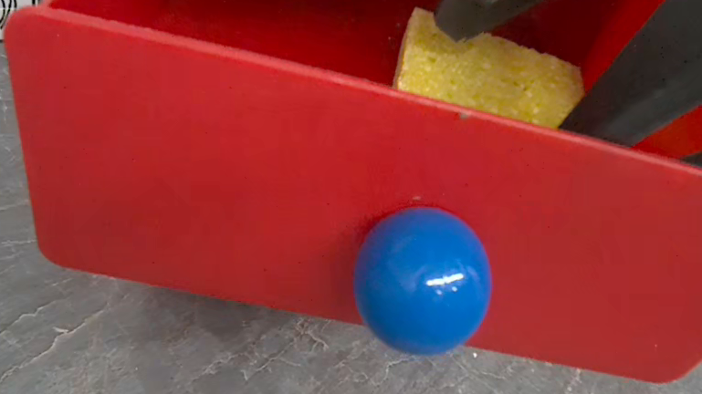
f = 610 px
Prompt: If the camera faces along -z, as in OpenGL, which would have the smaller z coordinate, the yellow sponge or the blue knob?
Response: the yellow sponge

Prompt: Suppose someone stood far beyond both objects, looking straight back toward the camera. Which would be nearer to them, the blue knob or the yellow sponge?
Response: the yellow sponge

